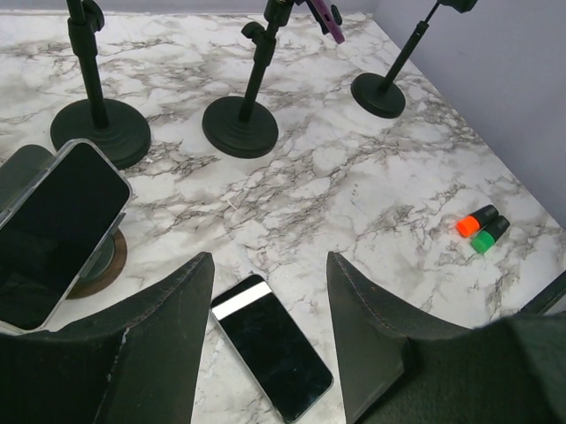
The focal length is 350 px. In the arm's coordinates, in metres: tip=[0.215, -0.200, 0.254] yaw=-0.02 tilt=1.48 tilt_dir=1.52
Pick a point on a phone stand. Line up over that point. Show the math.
Phone stand: at (32, 159)
Spot straight below the gripper: (202, 368)
Error right in the picture: about -0.159 m
Error up in the picture: about 0.114 m
Picture right, in the arm's axes = (cos(yaw), sin(yaw)) = (cos(-0.02), sin(-0.02)) = (1.000, -0.020)
Picture up, in the arm's axes = (-sin(yaw), cos(yaw)) = (0.020, 1.000)
Move = error right * picture right + error up * picture up = -0.159 * (1.000, -0.020) + 0.114 * (0.020, 1.000) = (-0.157, 0.117) m
Goal = tip + move = (0.215, -0.200) + (-0.157, 0.117) = (0.058, -0.083) m
Distance to move = sqrt((-0.157)^2 + 0.117^2) = 0.196 m
Lined up already (within 0.02 m)? 0.196 >= 0.02, so no
